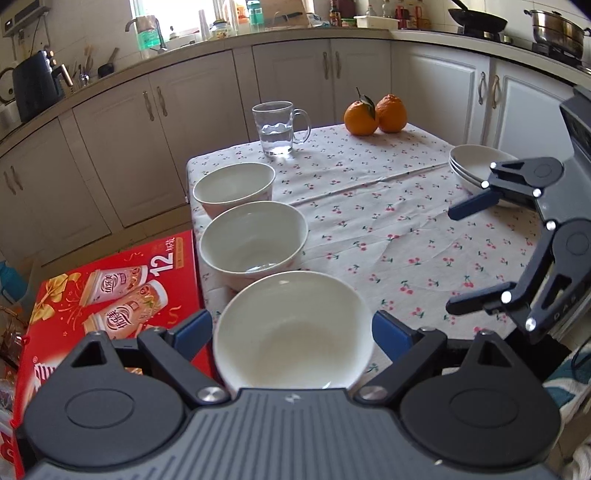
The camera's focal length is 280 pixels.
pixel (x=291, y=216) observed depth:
287 millimetres
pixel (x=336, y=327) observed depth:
212 millimetres
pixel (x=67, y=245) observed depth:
1097 millimetres
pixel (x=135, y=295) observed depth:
318 millimetres
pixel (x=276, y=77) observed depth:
1061 millimetres
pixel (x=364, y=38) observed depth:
1025 millimetres
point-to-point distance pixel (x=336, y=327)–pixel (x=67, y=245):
1521 millimetres
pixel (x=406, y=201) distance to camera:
362 millimetres
